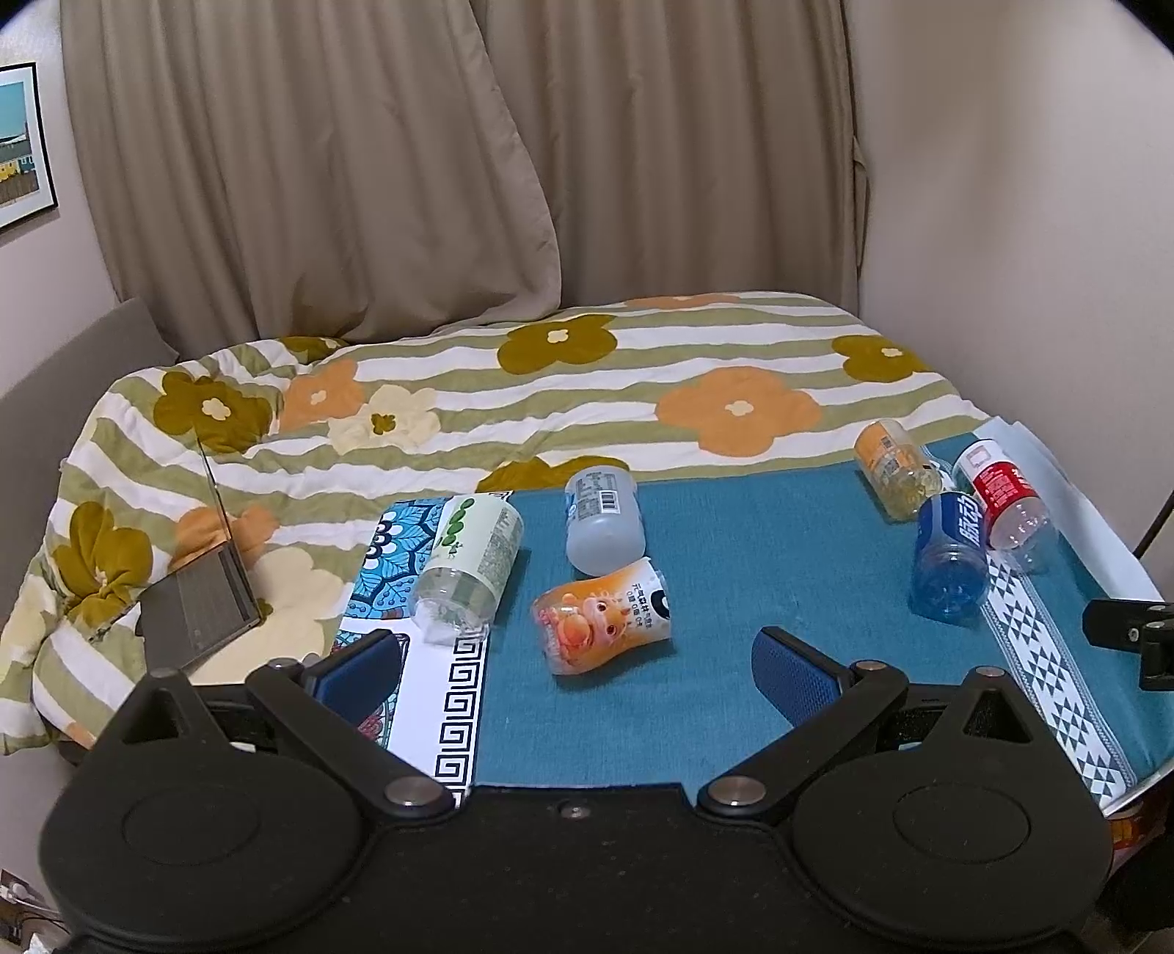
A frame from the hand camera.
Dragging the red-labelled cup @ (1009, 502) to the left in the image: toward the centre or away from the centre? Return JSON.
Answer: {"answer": "toward the centre"}
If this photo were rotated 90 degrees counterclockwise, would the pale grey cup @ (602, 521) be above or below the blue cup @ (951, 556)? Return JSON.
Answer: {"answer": "below"}
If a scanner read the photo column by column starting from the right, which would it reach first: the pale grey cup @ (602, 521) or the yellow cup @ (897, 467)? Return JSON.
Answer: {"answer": "the yellow cup"}
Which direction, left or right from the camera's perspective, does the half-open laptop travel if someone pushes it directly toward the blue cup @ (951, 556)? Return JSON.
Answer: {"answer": "right"}
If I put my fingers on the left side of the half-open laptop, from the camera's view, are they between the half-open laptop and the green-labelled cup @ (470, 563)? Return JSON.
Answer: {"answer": "no"}
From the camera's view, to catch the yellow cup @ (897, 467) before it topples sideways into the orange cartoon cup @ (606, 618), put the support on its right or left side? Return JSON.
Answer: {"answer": "left"}
